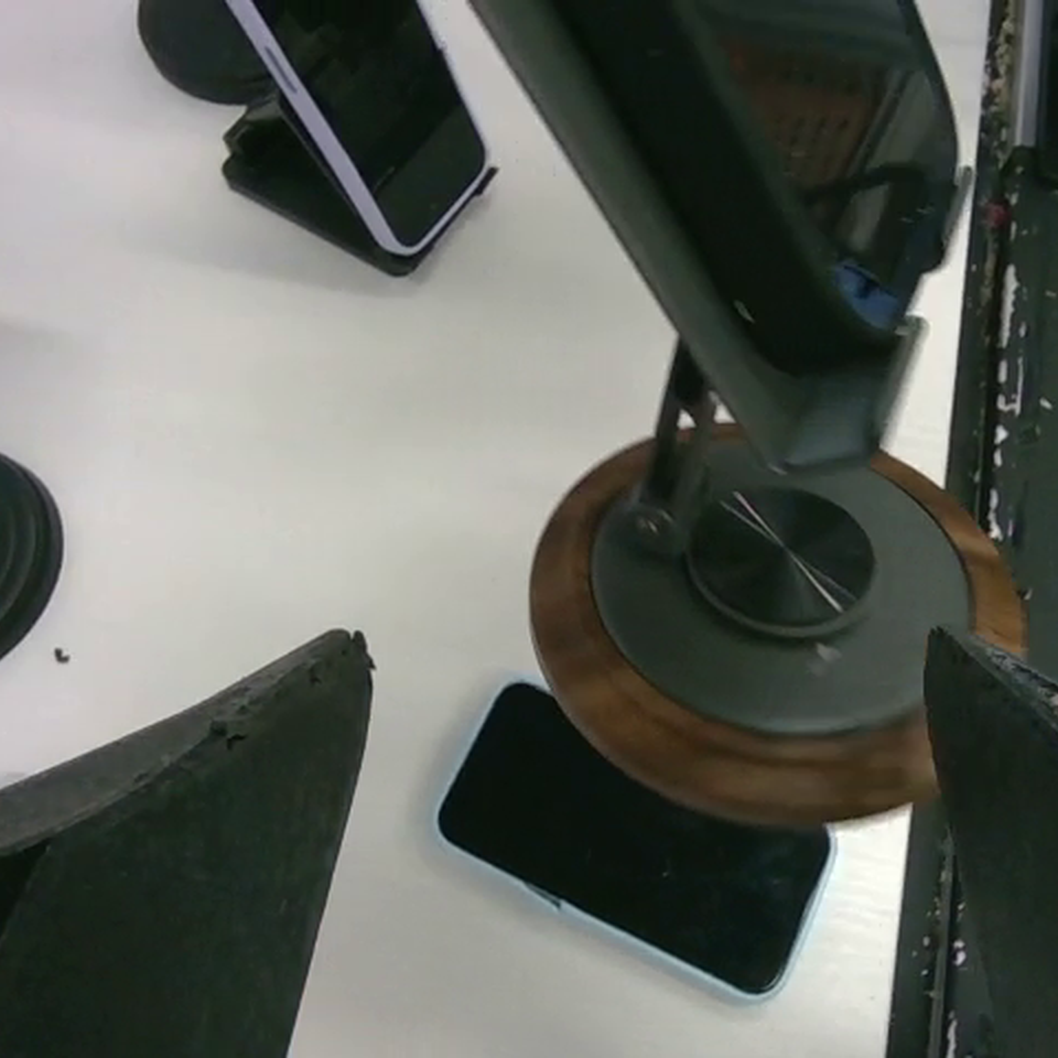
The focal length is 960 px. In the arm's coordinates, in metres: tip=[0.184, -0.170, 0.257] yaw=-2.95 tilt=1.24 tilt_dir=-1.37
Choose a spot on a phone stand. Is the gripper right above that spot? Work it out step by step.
Phone stand: pixel (679, 748)
Where the gripper would land: (646, 669)
Error right in the picture ≈ 0.005 m
Error up in the picture ≈ -0.014 m
Picture right, in the arm's axes = (cos(yaw), sin(yaw)) = (cos(-2.95), sin(-2.95)) = (-0.982, -0.190)
Picture up, in the arm's axes = (-sin(yaw), cos(yaw)) = (0.190, -0.982)
Move = error right × picture right + error up × picture up = 0.005 × (-0.982, -0.190) + (-0.014) × (0.190, -0.982) = (-0.008, 0.013) m
Target = tip + move = (0.184, -0.170) + (-0.008, 0.013) = (0.176, -0.157) m
Distance to move = √((-0.008)² + 0.013²) = 0.015 m
Lined up (within 0.02 m)? 0.015 < 0.02, so yes
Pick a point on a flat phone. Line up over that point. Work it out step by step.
Flat phone: pixel (633, 843)
Where the gripper would land: (646, 669)
Error right in the picture ≈ -0.010 m
Error up in the picture ≈ -0.019 m
Picture right, in the arm's axes = (cos(yaw), sin(yaw)) = (cos(-2.95), sin(-2.95)) = (-0.982, -0.190)
Picture up, in the arm's axes = (-sin(yaw), cos(yaw)) = (0.190, -0.982)
Move = error right × picture right + error up × picture up = -0.010 × (-0.982, -0.190) + (-0.019) × (0.190, -0.982) = (0.006, 0.021) m
Target = tip + move = (0.184, -0.170) + (0.006, 0.021) = (0.190, -0.149) m
Distance to move = √(0.006² + 0.021²) = 0.022 m
Lined up to begin with (within 0.02 m)? 0.022 ≥ 0.02, so no
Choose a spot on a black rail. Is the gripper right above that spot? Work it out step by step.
Black rail: pixel (1054, 441)
Where the gripper would land: (646, 669)
Error right in the picture ≈ 0.184 m
Error up in the picture ≈ 0.157 m
Picture right, in the arm's axes = (cos(yaw), sin(yaw)) = (cos(-2.95), sin(-2.95)) = (-0.982, -0.190)
Picture up, in the arm's axes = (-sin(yaw), cos(yaw)) = (0.190, -0.982)
Move = error right × picture right + error up × picture up = 0.184 × (-0.982, -0.190) + 0.157 × (0.190, -0.982) = (-0.151, -0.189) m
Target = tip + move = (0.184, -0.170) + (-0.151, -0.189) = (0.033, -0.359) m
Distance to move = √((-0.151)² + (-0.189)²) = 0.242 m
Lined up (within 0.02 m)? 0.242 ≥ 0.02, so no
